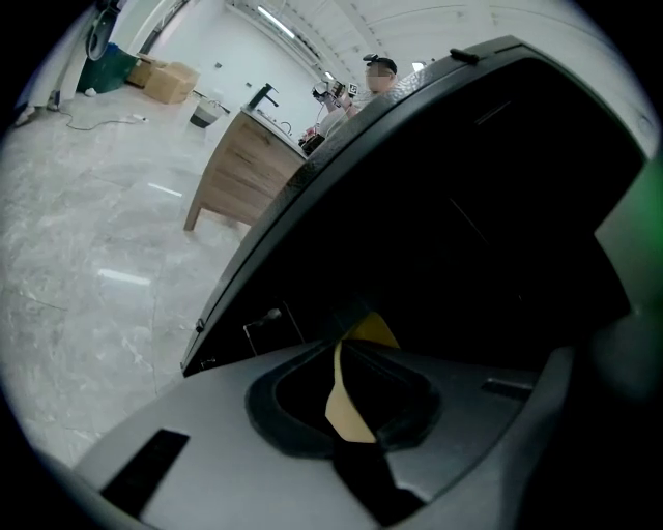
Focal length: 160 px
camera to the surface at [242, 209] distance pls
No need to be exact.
82 cm
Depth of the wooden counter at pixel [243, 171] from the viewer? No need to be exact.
65 cm
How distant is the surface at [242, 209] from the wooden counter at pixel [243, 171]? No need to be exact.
24 cm
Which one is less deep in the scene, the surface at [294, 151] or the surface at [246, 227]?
The surface at [294, 151]
